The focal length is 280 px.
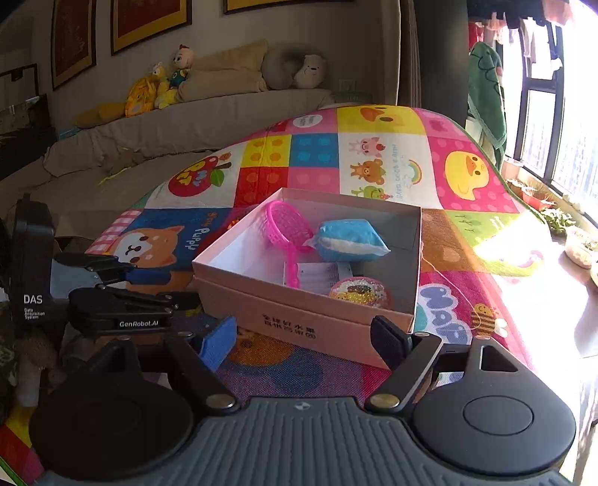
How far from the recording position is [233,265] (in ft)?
0.98

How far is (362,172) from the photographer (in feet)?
1.71

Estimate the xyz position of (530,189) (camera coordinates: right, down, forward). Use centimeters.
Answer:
(199.7, -55.0, 178.9)

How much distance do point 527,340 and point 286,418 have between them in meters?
0.30

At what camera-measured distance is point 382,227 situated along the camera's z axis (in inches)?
14.00

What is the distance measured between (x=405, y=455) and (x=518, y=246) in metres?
0.48

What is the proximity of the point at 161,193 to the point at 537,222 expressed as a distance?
79.6 cm

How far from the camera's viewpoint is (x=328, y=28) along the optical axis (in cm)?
104.8

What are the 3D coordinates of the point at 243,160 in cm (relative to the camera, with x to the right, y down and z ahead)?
(-12.1, -18.8, 54.3)

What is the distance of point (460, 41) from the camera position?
74.8cm

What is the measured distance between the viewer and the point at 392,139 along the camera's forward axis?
0.54m

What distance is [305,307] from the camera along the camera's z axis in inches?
8.37

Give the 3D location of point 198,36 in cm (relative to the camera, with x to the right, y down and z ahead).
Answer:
(-58.5, -122.0, 114.1)

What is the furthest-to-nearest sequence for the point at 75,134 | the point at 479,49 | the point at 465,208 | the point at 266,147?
the point at 75,134
the point at 479,49
the point at 266,147
the point at 465,208

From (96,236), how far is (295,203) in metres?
0.98

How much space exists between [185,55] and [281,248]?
1.49 metres

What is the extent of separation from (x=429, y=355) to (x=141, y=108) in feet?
5.98

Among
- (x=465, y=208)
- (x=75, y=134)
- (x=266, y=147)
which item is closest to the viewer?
(x=465, y=208)

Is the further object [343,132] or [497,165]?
[497,165]

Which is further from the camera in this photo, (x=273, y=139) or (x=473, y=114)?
(x=473, y=114)

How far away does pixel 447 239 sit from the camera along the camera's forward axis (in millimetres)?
384

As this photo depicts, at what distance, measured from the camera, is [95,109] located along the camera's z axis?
125.7 centimetres
